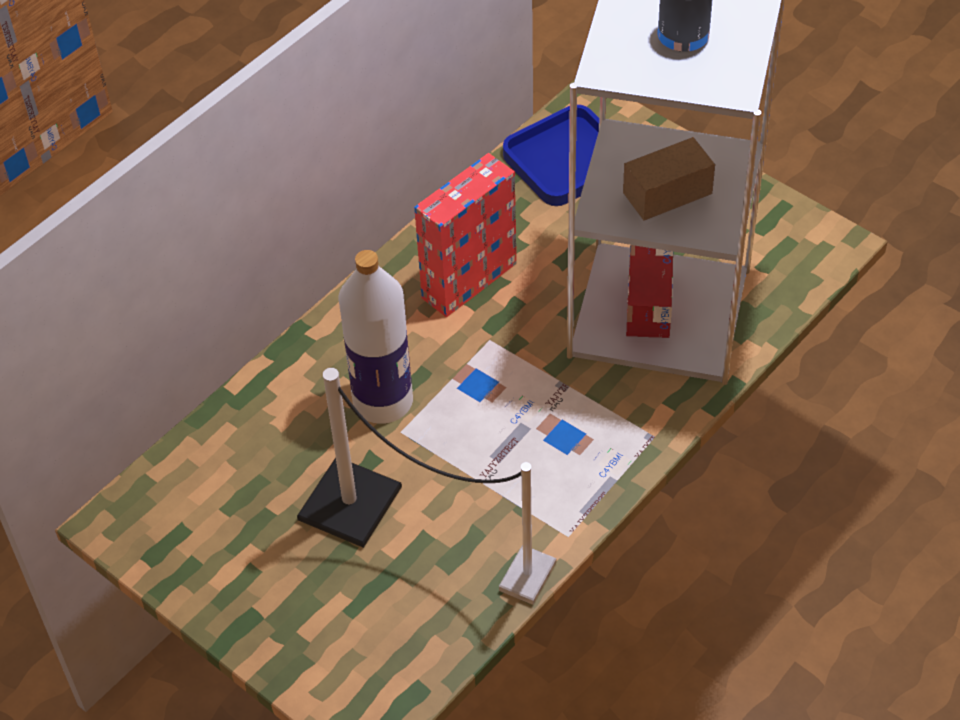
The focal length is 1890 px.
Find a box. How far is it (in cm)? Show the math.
Pixel: (466, 234)
Edges: (419, 270), (514, 199)
Size in the image = √((514 − 419)² + (270 − 199)²) = 119 px
Actual size ≈ 17.6 cm
Depth = focal length × actual size ÷ size in the image = 1890 × 17.6 ÷ 119 = 279.5 cm
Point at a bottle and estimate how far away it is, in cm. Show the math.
Pixel: (376, 341)
Edges: (344, 340), (406, 332)
Size in the image = √((406 − 344)² + (340 − 332)²) = 63 px
Actual size ≈ 8.6 cm
Depth = focal length × actual size ÷ size in the image = 1890 × 8.6 ÷ 63 = 258.0 cm
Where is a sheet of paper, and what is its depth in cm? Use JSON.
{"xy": [533, 428], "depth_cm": 270.0}
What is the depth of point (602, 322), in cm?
280.1
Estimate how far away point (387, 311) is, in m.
2.532
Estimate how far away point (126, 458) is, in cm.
288.9
